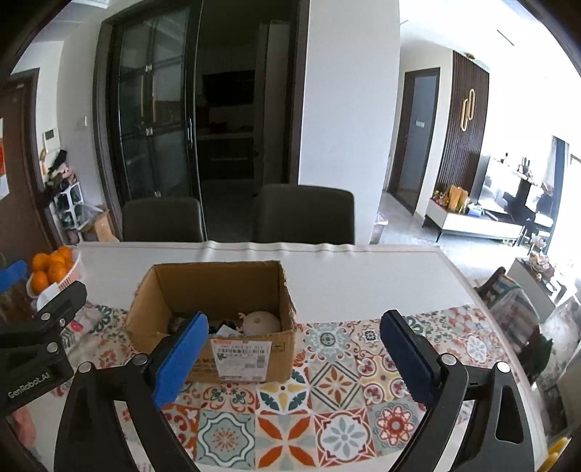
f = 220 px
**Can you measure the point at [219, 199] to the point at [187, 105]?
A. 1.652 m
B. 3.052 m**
A. 1.652 m

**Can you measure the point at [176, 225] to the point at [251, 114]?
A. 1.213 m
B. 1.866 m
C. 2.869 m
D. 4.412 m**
C. 2.869 m

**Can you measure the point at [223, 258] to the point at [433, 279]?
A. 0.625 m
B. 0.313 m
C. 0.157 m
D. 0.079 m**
A. 0.625 m

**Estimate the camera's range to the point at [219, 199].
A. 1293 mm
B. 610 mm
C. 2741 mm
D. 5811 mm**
C. 2741 mm

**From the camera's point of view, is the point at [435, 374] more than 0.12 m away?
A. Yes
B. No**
B. No

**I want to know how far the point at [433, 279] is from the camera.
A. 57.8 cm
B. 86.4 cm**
A. 57.8 cm

